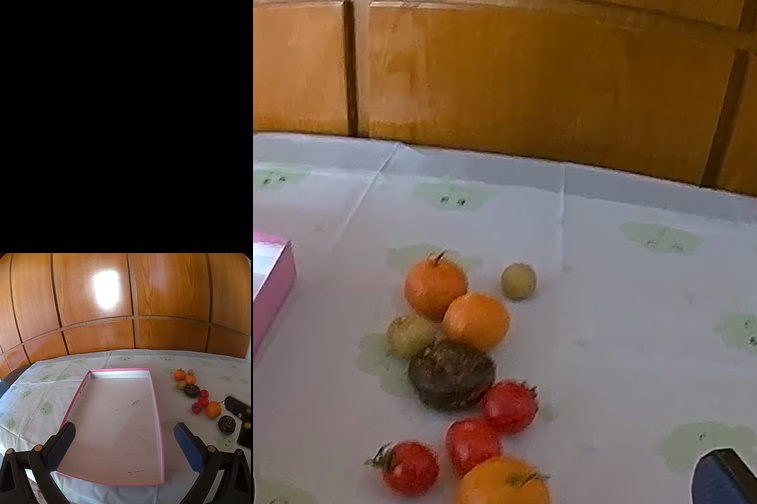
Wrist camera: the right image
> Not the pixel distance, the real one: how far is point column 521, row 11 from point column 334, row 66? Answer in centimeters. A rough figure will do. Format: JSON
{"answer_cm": 19}
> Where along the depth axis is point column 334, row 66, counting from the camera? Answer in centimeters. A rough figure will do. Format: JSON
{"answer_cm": 50}
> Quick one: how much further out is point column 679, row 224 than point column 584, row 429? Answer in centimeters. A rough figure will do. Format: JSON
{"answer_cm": 18}
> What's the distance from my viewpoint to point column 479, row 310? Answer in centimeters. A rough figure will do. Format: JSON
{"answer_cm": 29}
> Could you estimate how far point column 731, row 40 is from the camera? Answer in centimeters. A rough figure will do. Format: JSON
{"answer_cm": 44}
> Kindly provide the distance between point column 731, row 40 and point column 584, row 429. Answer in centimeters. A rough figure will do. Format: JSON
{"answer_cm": 38}
